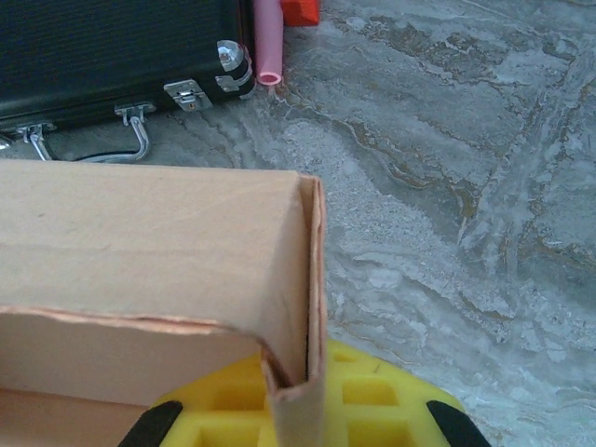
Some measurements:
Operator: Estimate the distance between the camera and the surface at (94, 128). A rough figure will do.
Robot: 34 cm
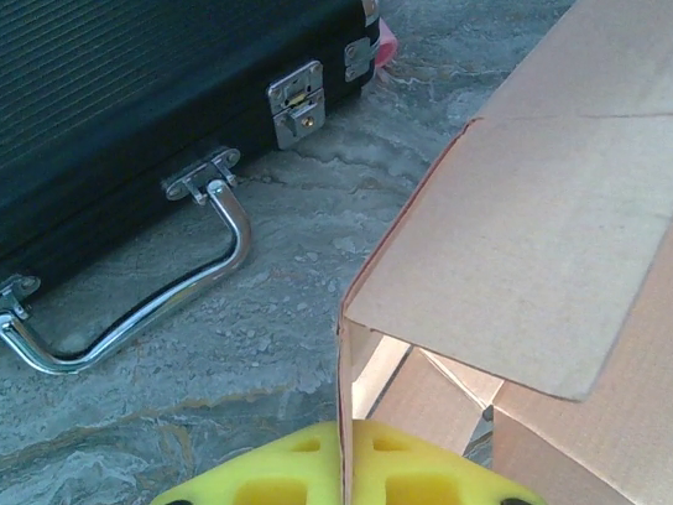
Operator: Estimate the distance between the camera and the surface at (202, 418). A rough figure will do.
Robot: 19 cm
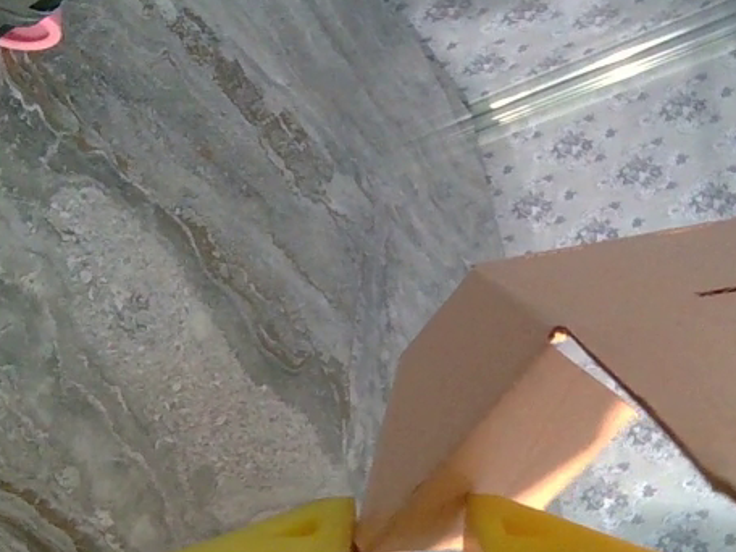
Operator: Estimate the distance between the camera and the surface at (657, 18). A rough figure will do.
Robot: 69 cm
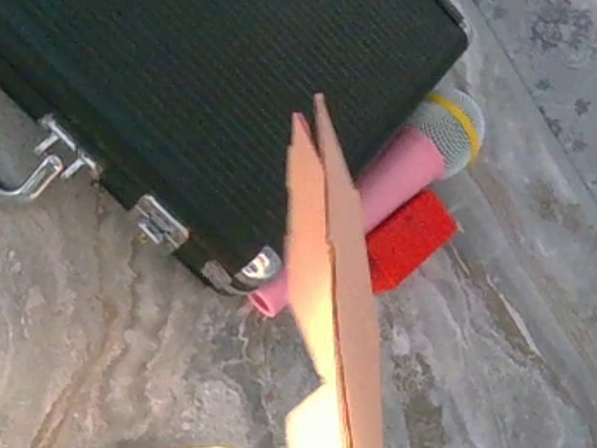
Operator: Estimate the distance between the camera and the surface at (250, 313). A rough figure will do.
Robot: 35 cm
